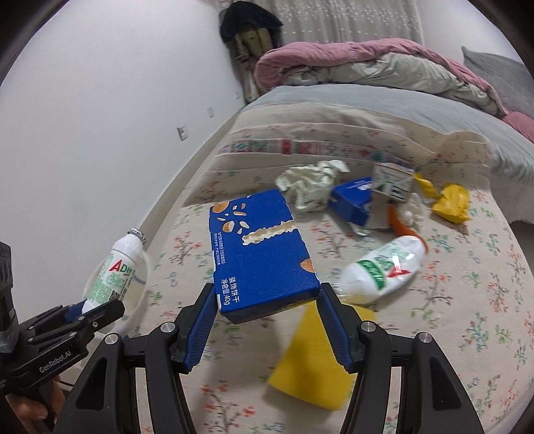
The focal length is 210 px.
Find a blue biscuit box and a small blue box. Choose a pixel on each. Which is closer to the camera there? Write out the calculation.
Blue biscuit box: at (264, 273), depth ~ 11.4 cm
Small blue box: at (351, 198), depth ~ 23.4 cm
Comparison: 11.4 < 23.4
Closer to the camera: blue biscuit box
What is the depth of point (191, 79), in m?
1.093
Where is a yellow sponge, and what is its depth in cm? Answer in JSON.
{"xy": [308, 373], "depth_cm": 12.4}
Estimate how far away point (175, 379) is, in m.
0.049
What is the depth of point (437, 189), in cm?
26.1
